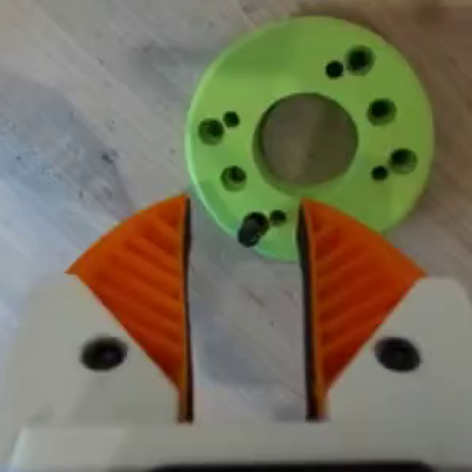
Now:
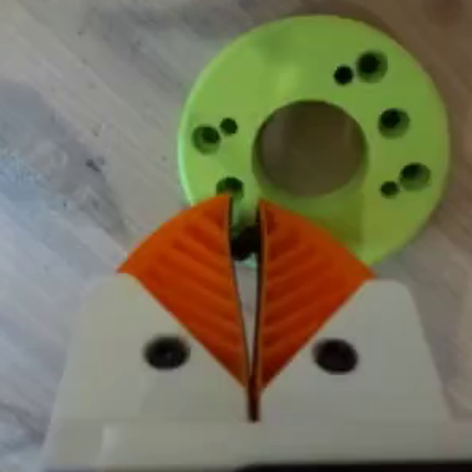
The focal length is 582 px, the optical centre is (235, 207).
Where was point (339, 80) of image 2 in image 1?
[330, 74]
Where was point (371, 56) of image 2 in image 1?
[359, 51]
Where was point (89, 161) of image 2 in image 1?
[104, 154]
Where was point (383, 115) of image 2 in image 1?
[372, 105]
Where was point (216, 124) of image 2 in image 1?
[221, 118]
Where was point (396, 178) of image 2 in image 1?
[385, 163]
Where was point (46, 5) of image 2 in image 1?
[68, 12]
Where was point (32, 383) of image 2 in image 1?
hidden
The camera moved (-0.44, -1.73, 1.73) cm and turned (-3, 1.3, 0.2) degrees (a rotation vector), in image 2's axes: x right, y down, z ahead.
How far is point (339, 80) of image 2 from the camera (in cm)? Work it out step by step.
Match in image 1: (330, 74)
Lens distortion: small
With the camera's turn undone = (330, 74) rotated by (3, -1.3, -0.2) degrees = (317, 42)
Parallax in y = 42 - 80 = -38 px
Pixels from centre = 42 - 207 = -165 px
Depth = (focal length * move down - pixels from centre * move ahead) / parallax = (582 * (-1.73) - (-165) * 1.73) / (-38) = (-1006.86 - (-285.45)) / (-38) = -721.41 / (-38) = 19.0 cm
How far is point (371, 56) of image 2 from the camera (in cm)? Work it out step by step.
Match in image 1: (359, 51)
Lens distortion: small
With the camera's turn undone = (359, 51) rotated by (3, -1.3, -0.2) degrees = (346, 18)
Parallax in y = 18 - 56 = -38 px
Pixels from centre = 18 - 207 = -189 px
Depth = (focal length * move down - pixels from centre * move ahead) / parallax = (582 * (-1.73) - (-189) * 1.73) / (-38) = (-1006.86 - (-326.97)) / (-38) = -679.89 / (-38) = 17.9 cm
